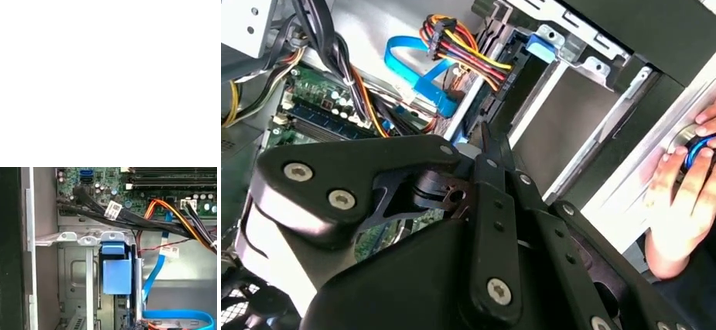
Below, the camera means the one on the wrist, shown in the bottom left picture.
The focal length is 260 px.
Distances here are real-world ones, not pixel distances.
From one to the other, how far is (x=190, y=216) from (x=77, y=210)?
125mm

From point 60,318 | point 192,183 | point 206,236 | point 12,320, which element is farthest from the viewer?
point 60,318

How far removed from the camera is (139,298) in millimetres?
211

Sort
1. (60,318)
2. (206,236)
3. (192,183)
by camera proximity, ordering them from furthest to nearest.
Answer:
(60,318)
(192,183)
(206,236)

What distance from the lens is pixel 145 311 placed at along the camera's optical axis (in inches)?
10.29

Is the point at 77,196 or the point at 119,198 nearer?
the point at 77,196

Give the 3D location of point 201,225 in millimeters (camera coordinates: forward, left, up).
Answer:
(278, -100, 25)

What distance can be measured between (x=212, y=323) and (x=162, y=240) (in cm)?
11.7

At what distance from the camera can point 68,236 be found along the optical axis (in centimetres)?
19.6

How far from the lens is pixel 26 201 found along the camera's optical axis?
185mm

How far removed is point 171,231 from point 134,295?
3.92 inches

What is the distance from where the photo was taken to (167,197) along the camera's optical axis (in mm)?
305

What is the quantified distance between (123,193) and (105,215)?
70 millimetres

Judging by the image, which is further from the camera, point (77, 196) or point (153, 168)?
point (153, 168)

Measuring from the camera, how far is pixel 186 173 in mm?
313

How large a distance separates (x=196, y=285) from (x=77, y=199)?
193 mm

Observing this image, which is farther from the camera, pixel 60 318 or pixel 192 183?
pixel 60 318

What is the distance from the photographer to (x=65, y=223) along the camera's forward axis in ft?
1.125

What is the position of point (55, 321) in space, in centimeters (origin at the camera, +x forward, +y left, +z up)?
(33.0, 6.5, -9.0)

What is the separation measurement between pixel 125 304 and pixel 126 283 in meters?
0.019

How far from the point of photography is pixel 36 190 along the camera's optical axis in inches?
10.37

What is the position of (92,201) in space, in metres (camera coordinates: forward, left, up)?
(0.272, 0.017, 0.048)

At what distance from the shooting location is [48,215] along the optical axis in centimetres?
30.0
